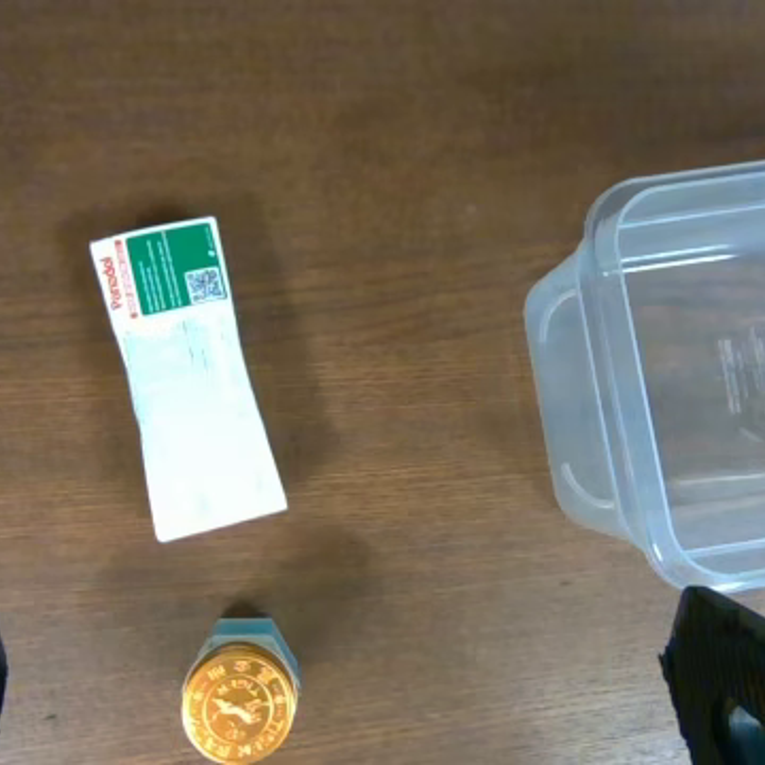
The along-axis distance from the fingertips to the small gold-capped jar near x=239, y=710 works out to 9.0 centimetres.
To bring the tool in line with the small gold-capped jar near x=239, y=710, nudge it left.
